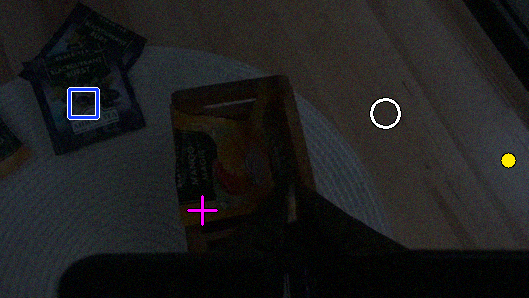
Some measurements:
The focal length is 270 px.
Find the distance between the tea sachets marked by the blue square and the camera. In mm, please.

203 millimeters

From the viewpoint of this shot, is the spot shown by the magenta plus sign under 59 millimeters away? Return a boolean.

false

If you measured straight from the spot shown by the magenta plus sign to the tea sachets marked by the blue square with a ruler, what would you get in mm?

141 millimeters

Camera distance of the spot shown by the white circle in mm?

231 millimeters

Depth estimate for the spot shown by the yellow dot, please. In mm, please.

229 millimeters

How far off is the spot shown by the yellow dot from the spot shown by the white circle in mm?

114 millimeters

